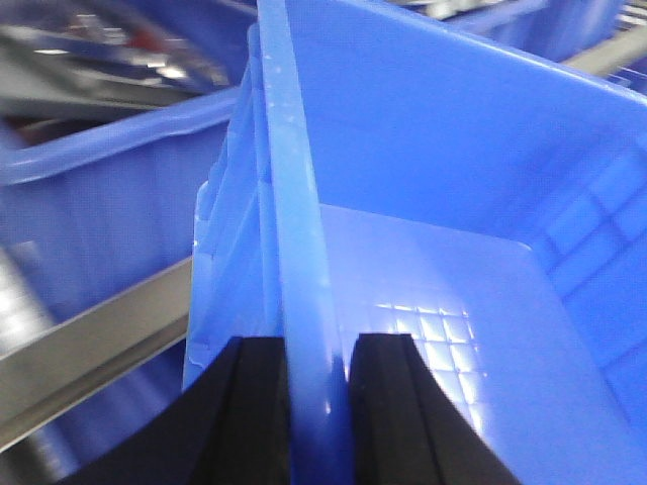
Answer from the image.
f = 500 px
Which is closer to where the photo was taken from, the spot at 158,148 or the spot at 304,259?
Answer:
spot at 304,259
Which is closer to where the photo was taken from, the spot at 111,142 or the spot at 498,288?
Answer:
spot at 111,142
Which is closer to where the photo was taken from, the spot at 318,58 or the spot at 519,95?
Answer:
spot at 318,58
